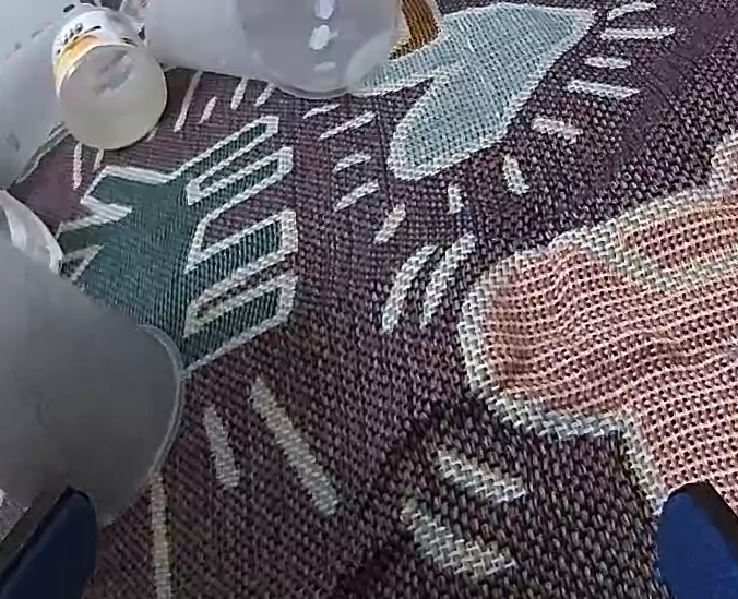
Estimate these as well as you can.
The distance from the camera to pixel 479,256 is 18.4 centimeters.
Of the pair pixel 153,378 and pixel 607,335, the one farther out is pixel 153,378.
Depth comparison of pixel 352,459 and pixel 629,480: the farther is pixel 352,459.
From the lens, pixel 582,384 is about 15.4 centimeters away.
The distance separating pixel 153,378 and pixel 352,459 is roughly 8.0 centimeters.
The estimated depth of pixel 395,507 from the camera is 15.7 centimeters.
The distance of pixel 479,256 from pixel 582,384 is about 4.8 centimeters.
